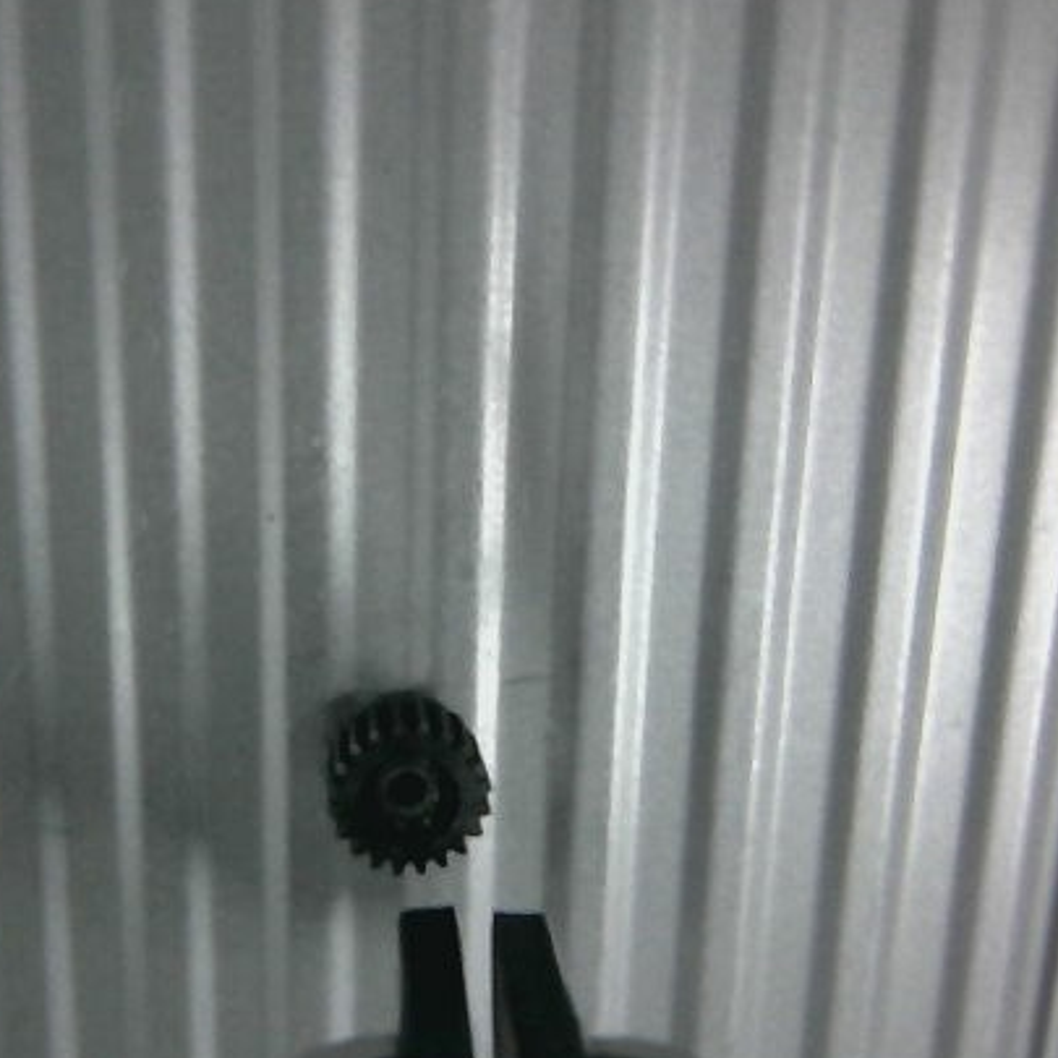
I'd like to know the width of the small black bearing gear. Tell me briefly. Around 2.0 cm across.
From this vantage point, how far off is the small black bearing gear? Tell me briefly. 15.9 cm.
